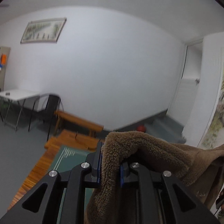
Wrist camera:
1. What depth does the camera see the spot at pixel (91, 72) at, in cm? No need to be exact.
190 centimeters
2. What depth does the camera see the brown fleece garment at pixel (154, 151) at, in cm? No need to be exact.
8 centimeters
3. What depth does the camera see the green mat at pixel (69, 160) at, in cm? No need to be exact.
51 centimeters
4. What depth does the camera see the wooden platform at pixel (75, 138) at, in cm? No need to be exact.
73 centimeters
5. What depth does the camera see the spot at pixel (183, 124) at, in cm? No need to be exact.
167 centimeters
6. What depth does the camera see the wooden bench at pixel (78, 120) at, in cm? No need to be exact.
178 centimeters
